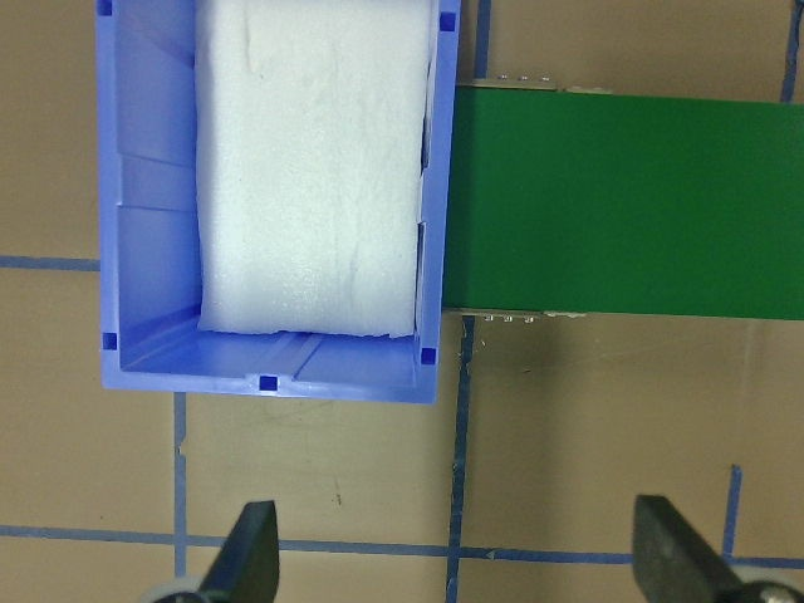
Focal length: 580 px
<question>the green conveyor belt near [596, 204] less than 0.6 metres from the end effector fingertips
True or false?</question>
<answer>true</answer>
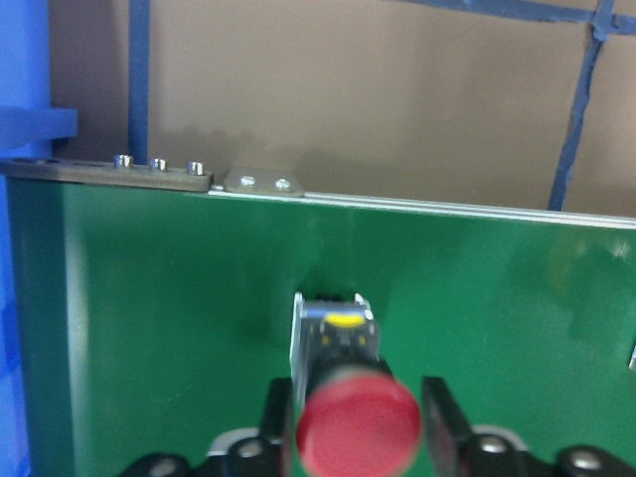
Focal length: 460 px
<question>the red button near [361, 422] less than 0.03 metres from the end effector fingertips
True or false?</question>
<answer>true</answer>
